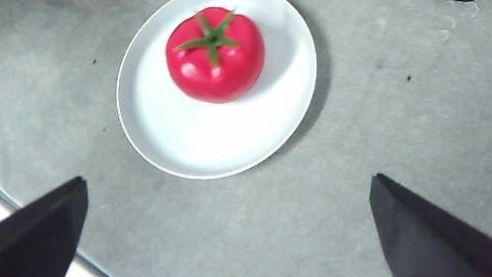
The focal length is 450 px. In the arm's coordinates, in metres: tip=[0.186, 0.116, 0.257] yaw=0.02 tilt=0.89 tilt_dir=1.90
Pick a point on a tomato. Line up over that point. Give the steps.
Tomato: at (215, 51)
Where the gripper would land: (342, 263)
Gap right in the image ≈ -0.073 m
Gap up in the image ≈ 0.150 m
Image right, in the arm's axes = (cos(yaw), sin(yaw)) = (cos(0.02), sin(0.02)) = (1.000, 0.020)
Image up, in the arm's axes = (-sin(yaw), cos(yaw)) = (-0.020, 1.000)
Move = gap right × image right + gap up × image up = -0.073 × (1.000, 0.020) + 0.150 × (-0.020, 1.000) = (-0.076, 0.149) m
Goal = tip + move = (0.186, 0.116) + (-0.076, 0.149) = (0.110, 0.265) m
Length of the move = √((-0.076)² + 0.149²) = 0.167 m
Lined up before the move (within 0.02 m)? 0.167 ≥ 0.02, so no
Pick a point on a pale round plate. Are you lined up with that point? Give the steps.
Pale round plate: at (193, 138)
Where the gripper would land: (342, 263)
Gap right in the image ≈ -0.115 m
Gap up in the image ≈ 0.102 m
Image right, in the arm's axes = (cos(yaw), sin(yaw)) = (cos(0.02), sin(0.02)) = (1.000, 0.020)
Image up, in the arm's axes = (-sin(yaw), cos(yaw)) = (-0.020, 1.000)
Move = gap right × image right + gap up × image up = -0.115 × (1.000, 0.020) + 0.102 × (-0.020, 1.000) = (-0.117, 0.100) m
Goal = tip + move = (0.186, 0.116) + (-0.117, 0.100) = (0.069, 0.216) m
Length of the move = √((-0.117)² + 0.100²) = 0.154 m
Lined up (within 0.02 m)? 0.154 ≥ 0.02, so no
